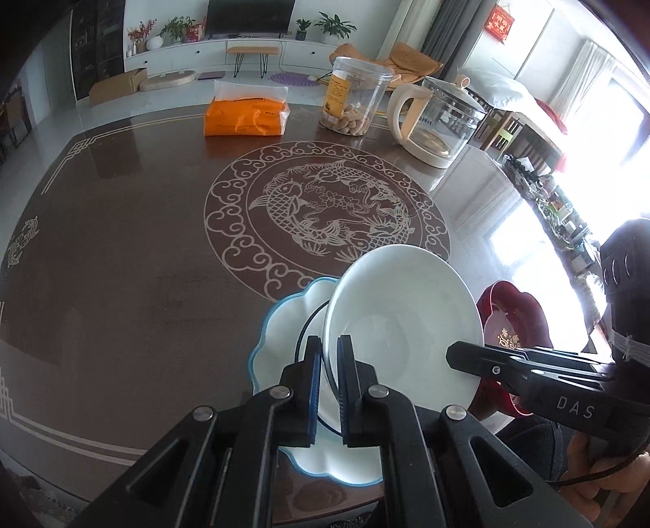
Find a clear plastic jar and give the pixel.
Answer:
(354, 101)

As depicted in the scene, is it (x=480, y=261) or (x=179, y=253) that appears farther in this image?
(x=480, y=261)

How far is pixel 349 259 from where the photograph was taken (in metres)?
0.295

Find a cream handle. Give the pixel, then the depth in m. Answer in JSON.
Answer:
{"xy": [399, 108], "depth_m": 0.390}

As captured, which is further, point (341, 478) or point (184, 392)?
point (184, 392)

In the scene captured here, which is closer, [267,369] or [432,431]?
[432,431]

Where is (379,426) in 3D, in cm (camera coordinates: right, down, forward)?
(1.6, 4.6, 6.7)

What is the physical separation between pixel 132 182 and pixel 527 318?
63.6 centimetres

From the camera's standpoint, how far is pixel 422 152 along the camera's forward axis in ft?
1.509

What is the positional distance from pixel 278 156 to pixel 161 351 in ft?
1.066

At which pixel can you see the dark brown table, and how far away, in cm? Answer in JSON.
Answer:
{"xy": [122, 264], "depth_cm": 21.7}

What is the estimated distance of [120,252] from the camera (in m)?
0.221

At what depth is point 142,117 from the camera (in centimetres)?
35.7

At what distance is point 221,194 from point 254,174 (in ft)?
0.204

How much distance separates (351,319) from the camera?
0.486 feet

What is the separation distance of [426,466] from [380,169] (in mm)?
444

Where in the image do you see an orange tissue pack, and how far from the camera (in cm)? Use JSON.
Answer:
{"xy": [246, 115], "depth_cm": 34.4}

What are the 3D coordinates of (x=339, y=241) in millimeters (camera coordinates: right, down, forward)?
(13, -47, 306)

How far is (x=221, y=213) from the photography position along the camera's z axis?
28.3 cm

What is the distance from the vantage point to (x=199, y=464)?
44mm

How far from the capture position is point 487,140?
1558 millimetres
